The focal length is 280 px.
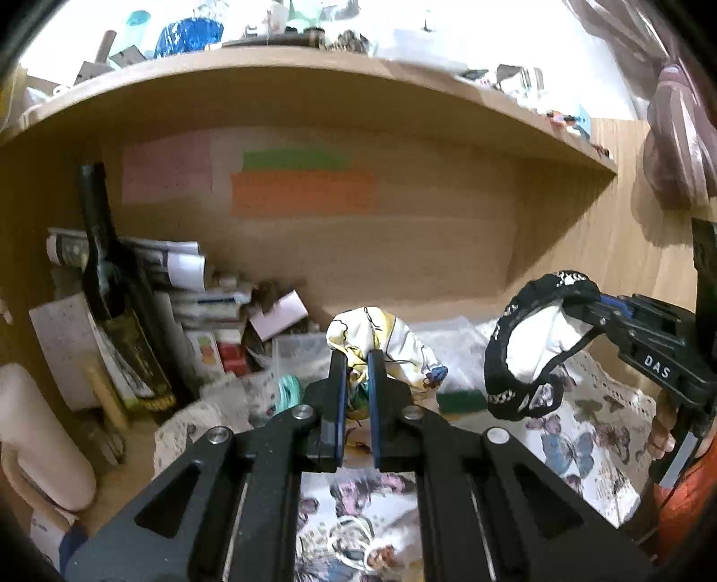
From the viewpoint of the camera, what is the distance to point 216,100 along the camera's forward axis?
173 millimetres

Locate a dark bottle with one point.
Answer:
(112, 291)

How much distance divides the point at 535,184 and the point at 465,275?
0.235 metres

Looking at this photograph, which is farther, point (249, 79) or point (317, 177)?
point (317, 177)

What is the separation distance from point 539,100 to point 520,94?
0.116 ft

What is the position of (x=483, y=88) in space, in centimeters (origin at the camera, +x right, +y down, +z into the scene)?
(9.9, -16.0, 15.8)

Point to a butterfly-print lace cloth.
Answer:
[596, 430]

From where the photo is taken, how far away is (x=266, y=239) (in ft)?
1.213

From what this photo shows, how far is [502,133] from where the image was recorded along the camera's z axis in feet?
0.817

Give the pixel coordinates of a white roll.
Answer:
(41,439)

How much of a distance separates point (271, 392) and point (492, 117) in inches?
14.47

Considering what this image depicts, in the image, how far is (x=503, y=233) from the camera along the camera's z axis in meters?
0.489

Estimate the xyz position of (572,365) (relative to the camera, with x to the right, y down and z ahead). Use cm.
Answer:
(37.2, 13.1, 35.8)

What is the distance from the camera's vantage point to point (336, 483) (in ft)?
0.689

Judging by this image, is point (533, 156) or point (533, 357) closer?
point (533, 357)

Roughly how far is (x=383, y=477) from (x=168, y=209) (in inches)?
16.47

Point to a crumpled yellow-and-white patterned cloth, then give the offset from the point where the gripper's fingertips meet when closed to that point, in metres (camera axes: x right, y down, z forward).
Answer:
[381, 340], offset (0.011, -0.011, -0.003)

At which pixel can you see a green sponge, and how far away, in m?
(460, 400), 0.280 m

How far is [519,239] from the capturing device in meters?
0.491

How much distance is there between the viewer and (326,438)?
0.232ft

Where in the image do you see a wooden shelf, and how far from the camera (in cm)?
(314, 85), 16.3 cm

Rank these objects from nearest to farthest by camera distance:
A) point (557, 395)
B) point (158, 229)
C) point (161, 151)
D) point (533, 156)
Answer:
point (557, 395), point (161, 151), point (158, 229), point (533, 156)

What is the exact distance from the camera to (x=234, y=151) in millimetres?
306
